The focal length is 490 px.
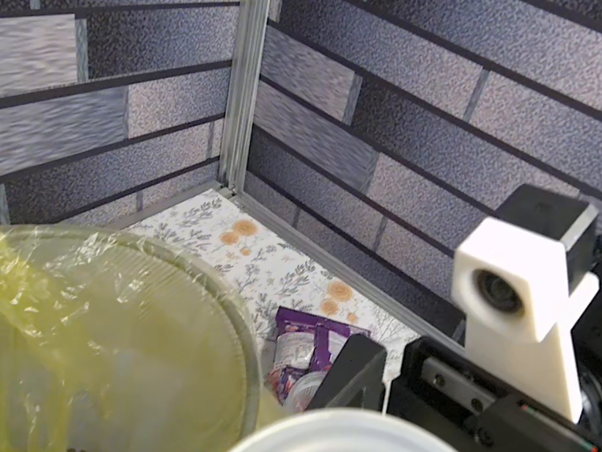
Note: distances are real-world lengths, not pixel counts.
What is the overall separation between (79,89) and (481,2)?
527 mm

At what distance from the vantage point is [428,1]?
25.41 inches

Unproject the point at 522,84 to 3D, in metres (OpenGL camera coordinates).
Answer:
(0.285, 0.168, -0.608)

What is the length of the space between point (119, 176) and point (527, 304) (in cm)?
73.7

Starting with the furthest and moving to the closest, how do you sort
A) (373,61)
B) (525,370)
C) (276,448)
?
(373,61), (525,370), (276,448)

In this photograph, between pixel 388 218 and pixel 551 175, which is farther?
pixel 388 218

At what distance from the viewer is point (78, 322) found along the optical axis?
362 millimetres

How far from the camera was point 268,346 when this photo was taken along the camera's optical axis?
2.186ft

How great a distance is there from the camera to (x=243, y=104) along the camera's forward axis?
2.947ft

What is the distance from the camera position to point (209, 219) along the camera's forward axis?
847mm

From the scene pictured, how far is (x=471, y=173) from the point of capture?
27.20 inches

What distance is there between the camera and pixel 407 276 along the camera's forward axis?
0.825 m

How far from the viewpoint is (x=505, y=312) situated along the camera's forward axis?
164 millimetres

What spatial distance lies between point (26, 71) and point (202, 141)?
341 millimetres

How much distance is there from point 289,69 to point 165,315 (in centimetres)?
56.0

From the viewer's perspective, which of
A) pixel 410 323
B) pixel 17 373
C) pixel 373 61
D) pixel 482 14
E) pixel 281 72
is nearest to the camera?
pixel 17 373

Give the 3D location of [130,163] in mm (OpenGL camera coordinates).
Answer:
(-261, 92, -798)

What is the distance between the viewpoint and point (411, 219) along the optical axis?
0.779 m

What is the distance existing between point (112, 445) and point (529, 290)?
0.381 metres

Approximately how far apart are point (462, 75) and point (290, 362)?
1.369 feet

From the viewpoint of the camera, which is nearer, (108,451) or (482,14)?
(108,451)

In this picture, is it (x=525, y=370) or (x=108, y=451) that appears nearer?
(x=525, y=370)

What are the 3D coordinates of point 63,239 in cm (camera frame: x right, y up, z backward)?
(-15.9, -0.9, -35.1)
